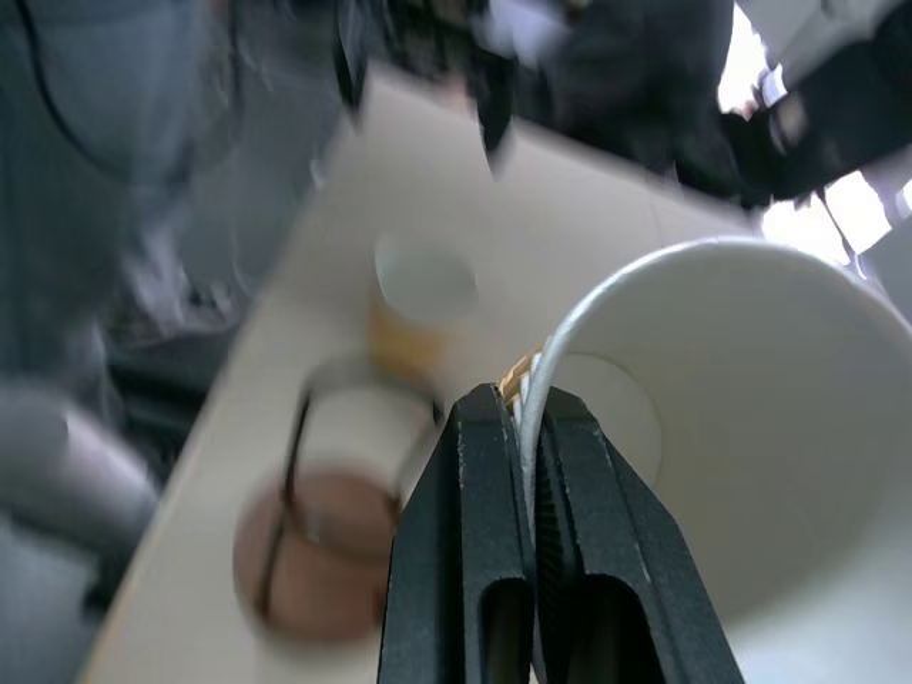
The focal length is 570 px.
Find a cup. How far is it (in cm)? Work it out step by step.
Pixel: (425, 291)
Edge pixels: (370, 302), (469, 311)
Size in the image = √((469 - 370)² + (311 - 302)²) = 99 px
Physical size ≈ 6.5 cm
Depth = focal length × physical size / size in the image = 570 × 6.5 / 99 = 37.4 cm
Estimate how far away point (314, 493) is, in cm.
33.2
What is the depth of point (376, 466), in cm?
36.2
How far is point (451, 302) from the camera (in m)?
0.369
